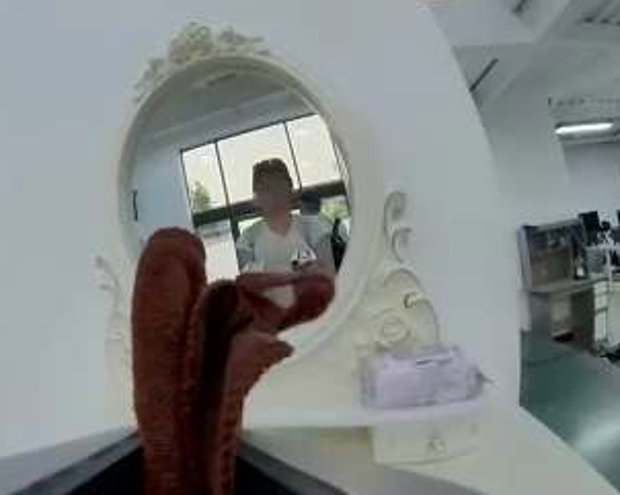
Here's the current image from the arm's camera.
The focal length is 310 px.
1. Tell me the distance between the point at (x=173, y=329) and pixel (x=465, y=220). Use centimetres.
58.0 centimetres
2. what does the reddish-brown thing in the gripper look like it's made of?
soft terry-like fabric
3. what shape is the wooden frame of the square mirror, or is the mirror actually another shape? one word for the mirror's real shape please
oval
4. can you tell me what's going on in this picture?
a gripper is holding a reddish-brown cloth up in front of an ornate white vanity mirror, which reflects a person standing by big windows.
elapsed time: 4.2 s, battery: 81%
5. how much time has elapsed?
4.2 seconds have elapsed.
